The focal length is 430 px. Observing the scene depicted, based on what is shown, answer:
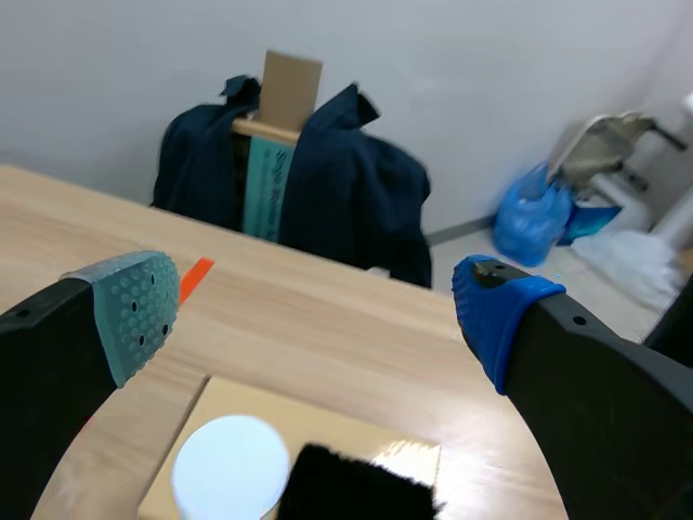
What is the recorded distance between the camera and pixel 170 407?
39.0 centimetres

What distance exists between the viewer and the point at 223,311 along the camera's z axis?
0.48 m

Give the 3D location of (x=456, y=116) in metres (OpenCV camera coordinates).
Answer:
(0.342, -0.469, 1.404)

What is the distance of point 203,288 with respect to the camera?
50.2cm

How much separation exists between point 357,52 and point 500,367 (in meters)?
1.10

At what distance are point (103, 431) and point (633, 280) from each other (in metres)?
2.10

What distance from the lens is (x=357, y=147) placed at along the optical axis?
601 millimetres

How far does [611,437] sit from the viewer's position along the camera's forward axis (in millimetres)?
69

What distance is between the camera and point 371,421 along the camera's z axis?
0.41 metres

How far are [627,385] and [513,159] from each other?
6.012ft

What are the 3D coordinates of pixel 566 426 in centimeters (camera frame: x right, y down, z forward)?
(4.1, 3.2, 8.0)

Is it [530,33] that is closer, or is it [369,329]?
[369,329]

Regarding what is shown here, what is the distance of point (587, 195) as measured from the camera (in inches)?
78.13

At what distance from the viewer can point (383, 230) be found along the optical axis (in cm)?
65.6

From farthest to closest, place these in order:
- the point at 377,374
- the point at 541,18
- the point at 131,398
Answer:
1. the point at 541,18
2. the point at 377,374
3. the point at 131,398

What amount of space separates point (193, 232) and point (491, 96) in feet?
3.98

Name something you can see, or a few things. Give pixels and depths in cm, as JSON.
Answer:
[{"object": "paddle", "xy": [230, 465], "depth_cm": 26.4}]

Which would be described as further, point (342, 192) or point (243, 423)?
point (342, 192)
